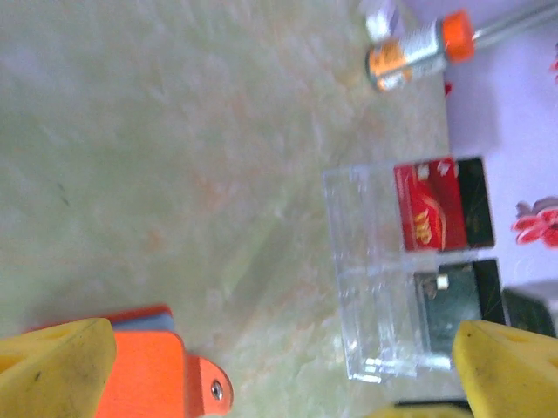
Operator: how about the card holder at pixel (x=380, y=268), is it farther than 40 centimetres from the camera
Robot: nope
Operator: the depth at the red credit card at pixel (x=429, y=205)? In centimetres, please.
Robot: 32.3 centimetres
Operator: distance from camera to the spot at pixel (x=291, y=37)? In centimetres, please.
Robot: 31.9 centimetres
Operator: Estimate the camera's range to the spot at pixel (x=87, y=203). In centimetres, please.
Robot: 17.7 centimetres
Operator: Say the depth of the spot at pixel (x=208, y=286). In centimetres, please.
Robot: 22.4 centimetres
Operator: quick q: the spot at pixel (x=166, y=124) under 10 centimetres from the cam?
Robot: nope
